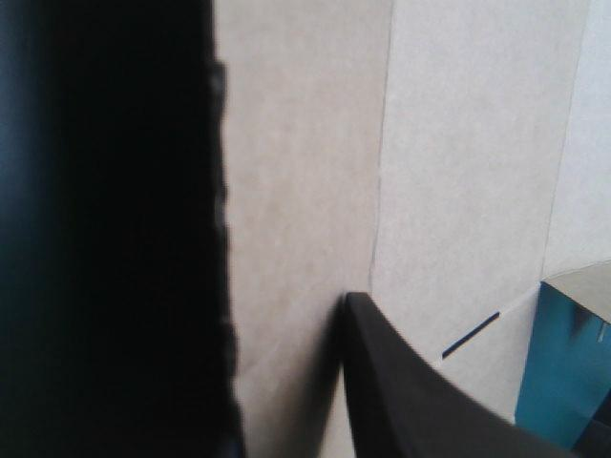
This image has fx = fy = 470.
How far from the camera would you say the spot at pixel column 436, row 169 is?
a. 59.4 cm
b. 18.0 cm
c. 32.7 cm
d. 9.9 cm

b. 18.0 cm

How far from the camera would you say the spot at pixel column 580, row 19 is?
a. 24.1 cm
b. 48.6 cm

a. 24.1 cm

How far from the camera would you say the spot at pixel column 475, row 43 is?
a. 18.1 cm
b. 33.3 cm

a. 18.1 cm

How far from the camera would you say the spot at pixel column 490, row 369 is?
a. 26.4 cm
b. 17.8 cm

a. 26.4 cm

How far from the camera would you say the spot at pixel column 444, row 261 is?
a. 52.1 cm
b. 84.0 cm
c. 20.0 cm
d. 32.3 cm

c. 20.0 cm

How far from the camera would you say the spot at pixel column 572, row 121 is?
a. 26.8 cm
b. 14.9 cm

a. 26.8 cm

